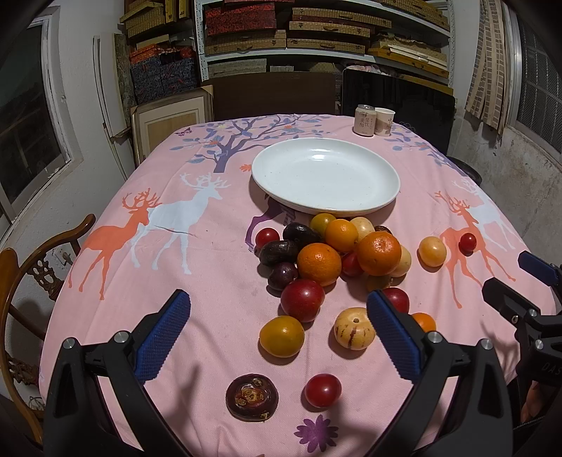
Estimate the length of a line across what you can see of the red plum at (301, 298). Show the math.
Actual span ≈ 3.6 cm
Endpoints: (284, 289), (320, 308)
Span in the image = sqrt((320 - 284)^2 + (308 - 289)^2) = 41 px
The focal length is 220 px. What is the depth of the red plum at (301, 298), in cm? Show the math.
Distance = focal length * actual span / span in the image = 220 * 3.6 / 41 = 19.3 cm
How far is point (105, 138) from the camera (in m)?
0.998
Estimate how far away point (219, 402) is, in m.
0.135
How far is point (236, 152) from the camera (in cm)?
47.2
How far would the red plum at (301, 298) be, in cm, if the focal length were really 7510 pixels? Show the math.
Distance = focal length * actual span / span in the image = 7510 * 3.6 / 41 = 659.4 cm
